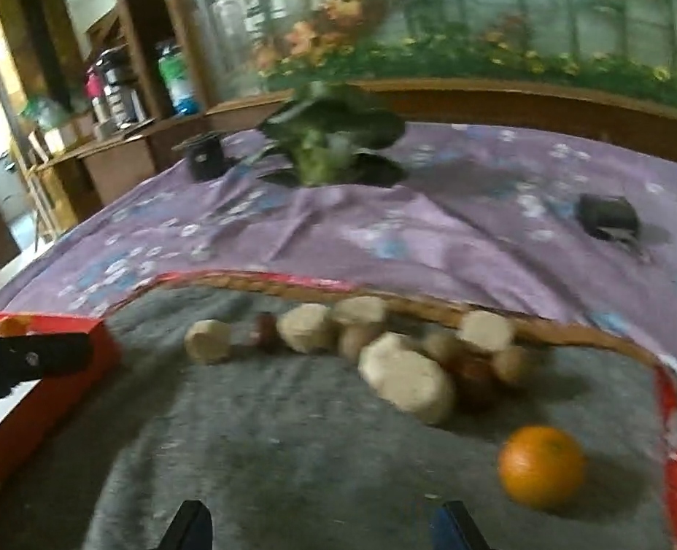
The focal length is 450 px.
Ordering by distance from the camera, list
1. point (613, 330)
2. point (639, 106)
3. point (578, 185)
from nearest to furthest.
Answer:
point (613, 330), point (578, 185), point (639, 106)

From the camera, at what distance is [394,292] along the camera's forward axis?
0.279 meters

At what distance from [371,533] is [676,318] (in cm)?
24.1

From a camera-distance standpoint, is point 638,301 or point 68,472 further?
point 638,301

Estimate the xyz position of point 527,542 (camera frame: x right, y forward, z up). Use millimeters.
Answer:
(75, 137, -96)

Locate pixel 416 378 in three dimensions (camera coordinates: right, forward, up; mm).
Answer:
(34, 186, -43)

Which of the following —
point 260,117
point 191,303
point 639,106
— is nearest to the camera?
point 191,303

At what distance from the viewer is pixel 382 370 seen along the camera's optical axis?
204 millimetres

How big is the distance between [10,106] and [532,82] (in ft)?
7.441

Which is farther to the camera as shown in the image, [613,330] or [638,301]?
[638,301]

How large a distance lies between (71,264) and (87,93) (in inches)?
73.51

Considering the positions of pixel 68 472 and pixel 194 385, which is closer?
pixel 68 472

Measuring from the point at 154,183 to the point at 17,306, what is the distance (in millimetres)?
295

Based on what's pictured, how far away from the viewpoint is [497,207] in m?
0.391

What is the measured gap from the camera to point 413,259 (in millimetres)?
322

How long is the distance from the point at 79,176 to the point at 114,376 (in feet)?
7.210

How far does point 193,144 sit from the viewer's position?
59.3 centimetres

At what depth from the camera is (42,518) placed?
6.68 inches

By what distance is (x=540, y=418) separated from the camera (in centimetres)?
18.6

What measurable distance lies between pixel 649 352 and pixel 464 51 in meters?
1.227

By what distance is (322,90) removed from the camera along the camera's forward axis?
1.469 feet

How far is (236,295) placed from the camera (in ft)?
1.002

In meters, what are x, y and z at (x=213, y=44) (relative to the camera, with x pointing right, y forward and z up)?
(-0.422, 1.443, 0.865)
